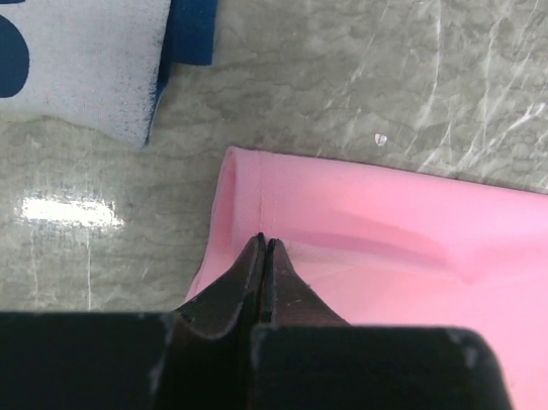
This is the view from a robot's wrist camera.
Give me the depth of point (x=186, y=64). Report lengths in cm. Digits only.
17.0
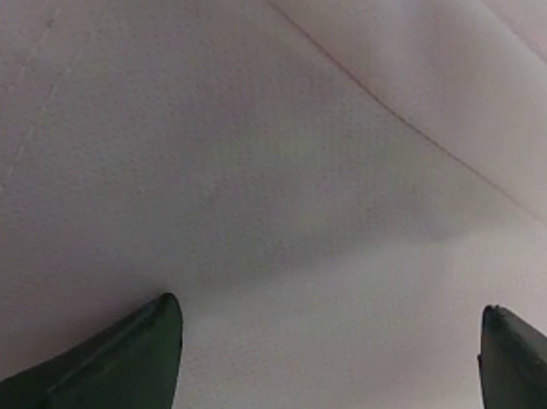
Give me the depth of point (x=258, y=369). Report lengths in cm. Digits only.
17.3
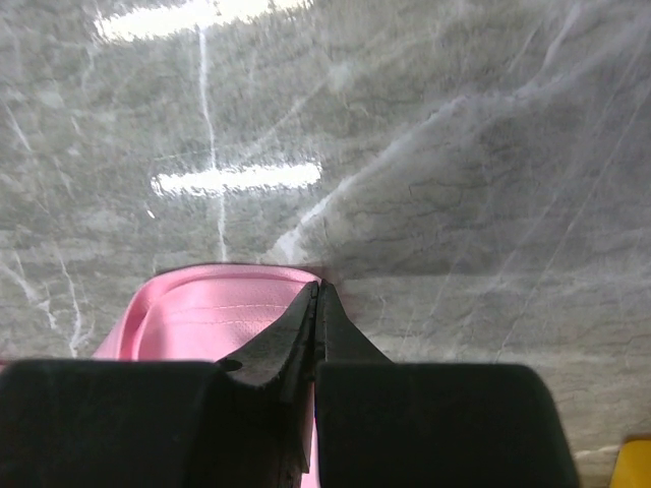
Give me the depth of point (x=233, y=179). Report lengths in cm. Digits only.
14.1
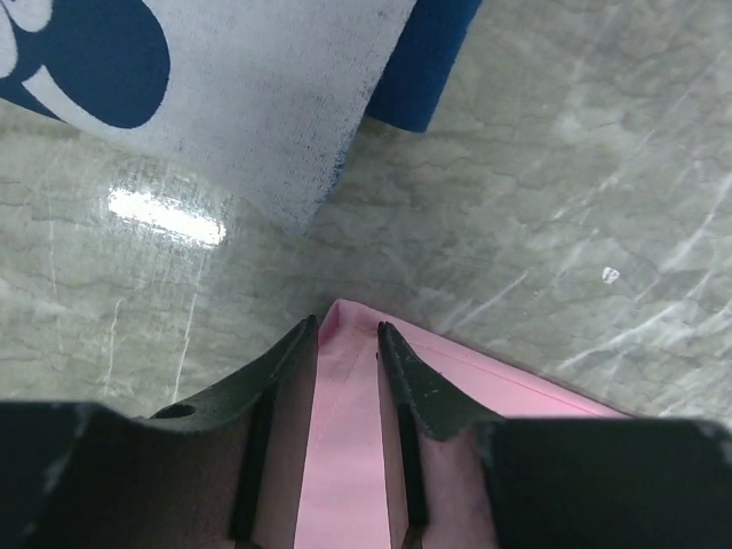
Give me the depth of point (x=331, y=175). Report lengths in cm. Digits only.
10.2
